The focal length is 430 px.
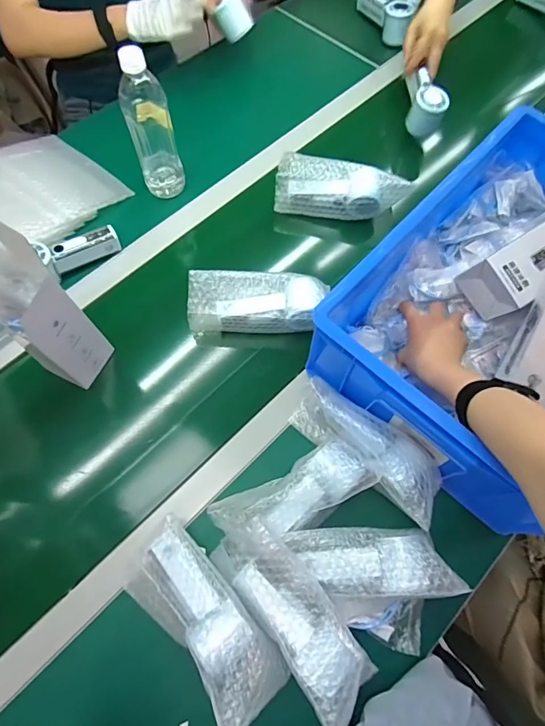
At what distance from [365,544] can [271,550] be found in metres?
0.11

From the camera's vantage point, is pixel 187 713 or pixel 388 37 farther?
pixel 388 37

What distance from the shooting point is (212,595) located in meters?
0.47

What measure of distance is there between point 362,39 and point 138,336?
806 millimetres

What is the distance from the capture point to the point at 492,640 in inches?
32.70

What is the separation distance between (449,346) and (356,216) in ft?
1.00

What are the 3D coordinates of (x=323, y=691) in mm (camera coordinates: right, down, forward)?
(50, 322, 425)

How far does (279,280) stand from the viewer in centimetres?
60.5

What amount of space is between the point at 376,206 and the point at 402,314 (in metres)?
0.22

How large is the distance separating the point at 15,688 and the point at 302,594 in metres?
0.33

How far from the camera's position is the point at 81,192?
2.286 feet

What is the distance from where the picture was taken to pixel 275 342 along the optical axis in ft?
2.22

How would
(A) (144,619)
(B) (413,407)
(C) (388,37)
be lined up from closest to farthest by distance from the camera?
(B) (413,407), (A) (144,619), (C) (388,37)

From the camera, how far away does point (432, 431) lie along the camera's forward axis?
0.45 metres

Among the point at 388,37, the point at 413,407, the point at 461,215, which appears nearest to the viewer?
the point at 413,407

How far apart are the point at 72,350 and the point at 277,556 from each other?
0.35 meters

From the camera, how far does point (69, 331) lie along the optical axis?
20.51 inches

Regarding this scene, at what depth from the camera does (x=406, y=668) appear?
47.9cm

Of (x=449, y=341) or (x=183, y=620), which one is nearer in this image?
(x=183, y=620)

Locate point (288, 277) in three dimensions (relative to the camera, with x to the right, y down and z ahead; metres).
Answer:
(0.022, -0.121, 0.611)

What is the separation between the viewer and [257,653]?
1.454 feet

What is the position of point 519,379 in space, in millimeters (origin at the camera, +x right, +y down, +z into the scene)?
(279, 18, 490)
